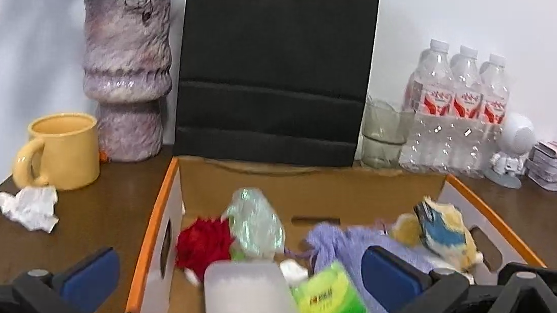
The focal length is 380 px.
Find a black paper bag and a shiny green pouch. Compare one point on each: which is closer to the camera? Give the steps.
Black paper bag: pixel (274, 54), depth: about 48.7 cm
Shiny green pouch: pixel (256, 227), depth: about 33.2 cm
Comparison: 33.2 < 48.7
Answer: shiny green pouch
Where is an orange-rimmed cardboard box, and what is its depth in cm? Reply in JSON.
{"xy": [154, 232], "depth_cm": 27.1}
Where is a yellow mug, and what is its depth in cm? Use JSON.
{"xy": [60, 151], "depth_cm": 43.3}
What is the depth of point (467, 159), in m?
0.613
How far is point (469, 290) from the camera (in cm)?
8.2
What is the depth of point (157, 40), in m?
0.501
